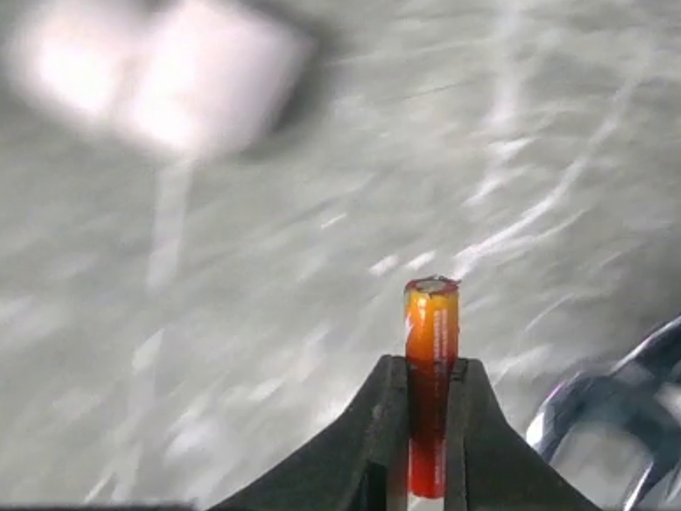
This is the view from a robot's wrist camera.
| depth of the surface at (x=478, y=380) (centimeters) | 12.4 |
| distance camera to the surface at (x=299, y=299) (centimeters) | 22.9 |
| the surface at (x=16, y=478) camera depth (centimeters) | 27.8 |
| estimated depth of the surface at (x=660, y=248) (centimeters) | 18.8 |
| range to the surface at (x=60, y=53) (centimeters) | 20.4 |
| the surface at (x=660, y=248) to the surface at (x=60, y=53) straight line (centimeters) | 16.0 |
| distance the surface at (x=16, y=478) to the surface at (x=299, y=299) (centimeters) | 12.7 |
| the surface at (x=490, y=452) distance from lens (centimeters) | 9.2 |
